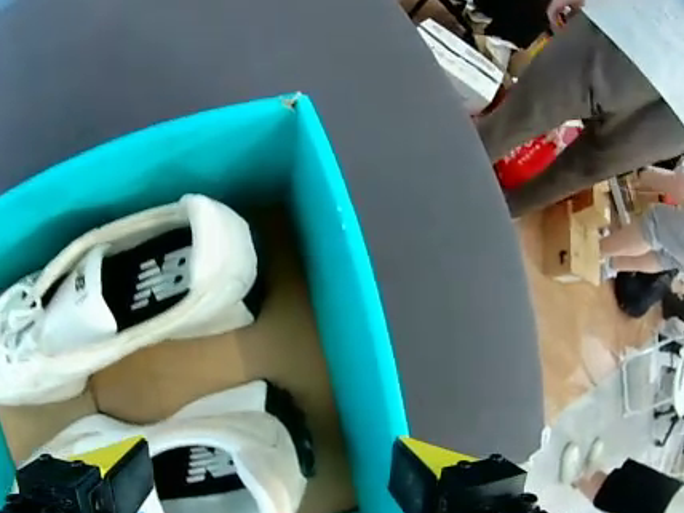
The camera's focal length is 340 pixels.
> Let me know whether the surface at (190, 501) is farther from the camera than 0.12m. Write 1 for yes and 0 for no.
1
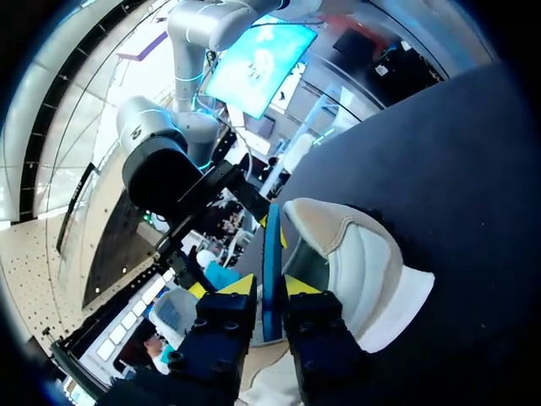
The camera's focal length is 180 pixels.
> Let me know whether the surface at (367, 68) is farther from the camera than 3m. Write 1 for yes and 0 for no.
0
